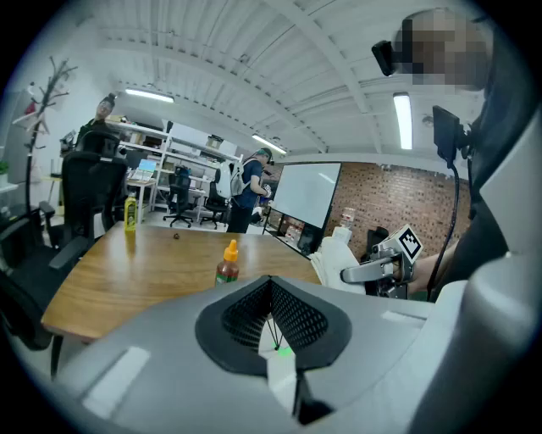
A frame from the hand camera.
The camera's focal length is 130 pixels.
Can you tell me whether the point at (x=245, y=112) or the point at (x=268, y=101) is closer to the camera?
the point at (x=268, y=101)
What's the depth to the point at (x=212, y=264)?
0.45 m
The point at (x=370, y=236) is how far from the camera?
2.21 m
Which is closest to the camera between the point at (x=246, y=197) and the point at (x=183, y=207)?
the point at (x=246, y=197)
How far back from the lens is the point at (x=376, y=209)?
2.46 m
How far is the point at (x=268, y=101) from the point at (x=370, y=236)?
3.47 m
